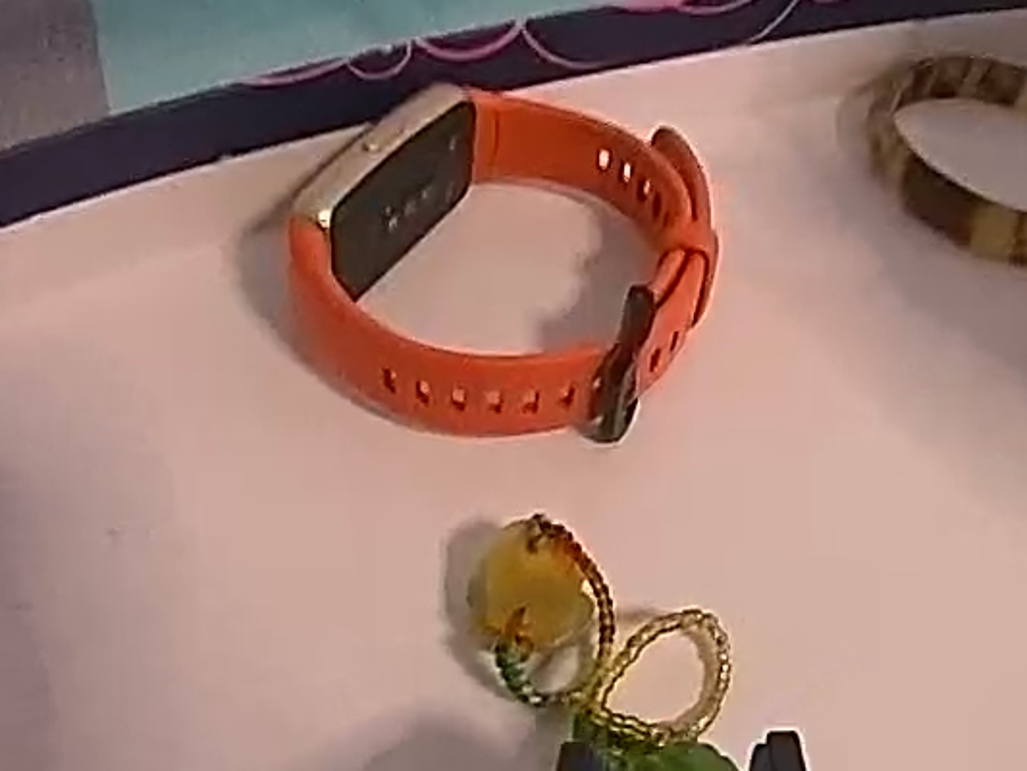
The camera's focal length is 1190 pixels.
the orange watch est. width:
6.4 cm
